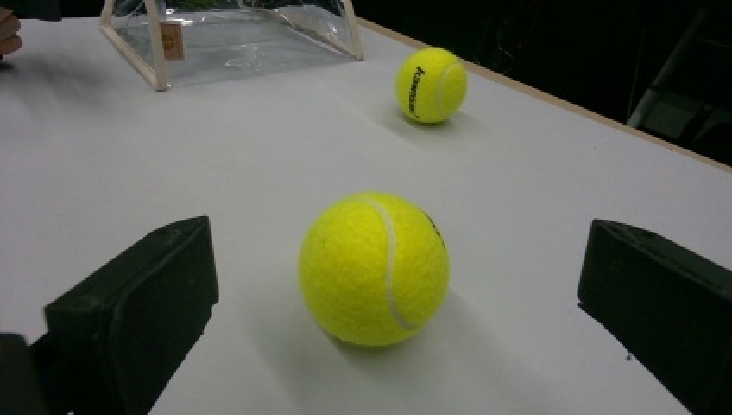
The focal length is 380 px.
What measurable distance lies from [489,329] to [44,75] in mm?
441

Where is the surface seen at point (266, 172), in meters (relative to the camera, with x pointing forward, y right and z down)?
(0.271, -0.071, -0.025)

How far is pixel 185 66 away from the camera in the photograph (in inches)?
15.81

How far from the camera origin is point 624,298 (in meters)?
0.077

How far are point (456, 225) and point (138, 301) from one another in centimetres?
20.9

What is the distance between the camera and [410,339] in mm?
177

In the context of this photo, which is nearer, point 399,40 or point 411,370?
point 411,370

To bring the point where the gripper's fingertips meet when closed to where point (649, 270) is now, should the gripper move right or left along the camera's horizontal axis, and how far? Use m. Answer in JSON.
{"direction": "right", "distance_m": 0.046}

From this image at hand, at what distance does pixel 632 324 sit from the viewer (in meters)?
0.076

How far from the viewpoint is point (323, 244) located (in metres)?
0.146

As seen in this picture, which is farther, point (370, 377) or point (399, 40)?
point (399, 40)

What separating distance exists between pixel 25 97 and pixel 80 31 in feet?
0.613

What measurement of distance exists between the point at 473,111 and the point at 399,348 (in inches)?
11.55

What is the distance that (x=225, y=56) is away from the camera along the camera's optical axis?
1.433 feet

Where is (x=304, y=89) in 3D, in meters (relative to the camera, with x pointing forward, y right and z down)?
(0.393, -0.063, -0.123)

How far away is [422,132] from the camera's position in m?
0.344

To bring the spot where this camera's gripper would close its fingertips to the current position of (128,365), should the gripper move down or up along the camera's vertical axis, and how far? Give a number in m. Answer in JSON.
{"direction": "down", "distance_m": 0.018}

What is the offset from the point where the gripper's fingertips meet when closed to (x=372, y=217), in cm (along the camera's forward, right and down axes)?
(3.2, -0.6, -0.3)

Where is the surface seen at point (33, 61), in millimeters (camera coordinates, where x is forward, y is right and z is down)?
(373, -332, -146)

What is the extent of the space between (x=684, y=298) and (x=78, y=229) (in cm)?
26.1

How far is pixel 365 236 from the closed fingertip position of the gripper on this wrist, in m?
0.029

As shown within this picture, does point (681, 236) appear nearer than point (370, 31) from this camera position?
Yes

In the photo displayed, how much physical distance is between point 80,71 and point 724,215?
58.3 cm

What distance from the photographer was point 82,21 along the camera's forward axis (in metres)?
0.478

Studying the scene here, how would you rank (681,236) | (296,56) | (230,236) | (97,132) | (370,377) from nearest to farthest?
(370,377)
(230,236)
(681,236)
(97,132)
(296,56)

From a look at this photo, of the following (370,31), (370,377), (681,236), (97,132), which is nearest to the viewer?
(370,377)

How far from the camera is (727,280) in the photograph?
6.3 cm
